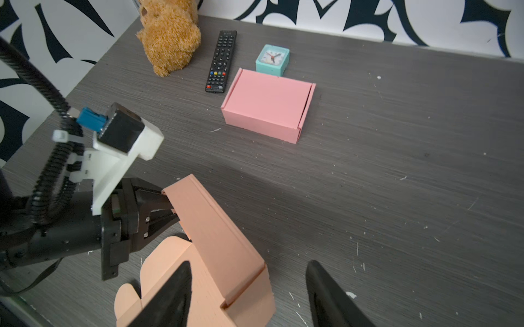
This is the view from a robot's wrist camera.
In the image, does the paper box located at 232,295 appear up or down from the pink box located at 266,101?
down

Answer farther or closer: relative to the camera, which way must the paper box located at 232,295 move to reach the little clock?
farther

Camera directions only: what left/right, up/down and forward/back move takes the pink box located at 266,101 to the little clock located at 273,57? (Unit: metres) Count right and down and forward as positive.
[0.022, -0.113, 0.065]

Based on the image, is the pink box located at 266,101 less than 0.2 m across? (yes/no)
yes

